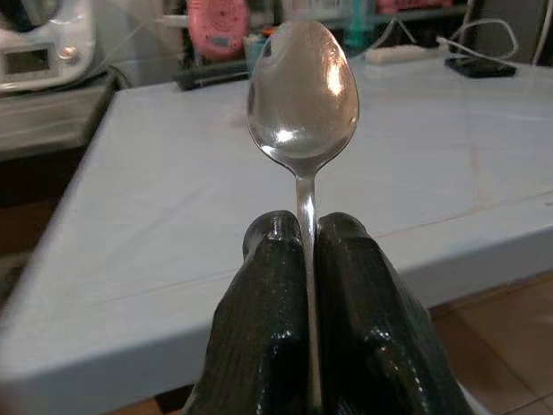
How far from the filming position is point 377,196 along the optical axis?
277 millimetres

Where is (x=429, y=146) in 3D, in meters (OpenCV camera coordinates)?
(0.147, -0.059, 0.347)

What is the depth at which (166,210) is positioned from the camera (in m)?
0.29

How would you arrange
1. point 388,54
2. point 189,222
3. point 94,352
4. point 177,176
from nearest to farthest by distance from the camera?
point 94,352 → point 189,222 → point 177,176 → point 388,54

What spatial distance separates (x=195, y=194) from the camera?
314 millimetres

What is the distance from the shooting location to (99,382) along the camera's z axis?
0.19 m

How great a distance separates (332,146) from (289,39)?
0.132 feet

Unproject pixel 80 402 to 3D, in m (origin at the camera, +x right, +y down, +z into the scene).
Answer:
(-0.102, 0.101, 0.189)

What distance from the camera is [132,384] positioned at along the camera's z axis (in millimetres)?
194

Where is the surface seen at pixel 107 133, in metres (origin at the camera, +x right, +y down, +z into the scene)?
(-0.241, -0.106, 0.515)

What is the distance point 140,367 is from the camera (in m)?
0.19

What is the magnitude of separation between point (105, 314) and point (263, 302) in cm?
17.4

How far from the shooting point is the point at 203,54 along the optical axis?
0.78 m

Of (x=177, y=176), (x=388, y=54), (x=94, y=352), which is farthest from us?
(x=388, y=54)

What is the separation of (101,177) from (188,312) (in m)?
0.24

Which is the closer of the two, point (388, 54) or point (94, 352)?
point (94, 352)

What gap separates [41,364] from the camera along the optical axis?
7.00 inches

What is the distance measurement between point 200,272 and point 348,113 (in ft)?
0.47

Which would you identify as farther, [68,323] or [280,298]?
[68,323]

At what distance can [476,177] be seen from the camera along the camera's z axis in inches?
11.37

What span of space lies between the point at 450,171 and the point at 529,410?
0.83 meters

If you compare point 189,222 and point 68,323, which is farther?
point 189,222
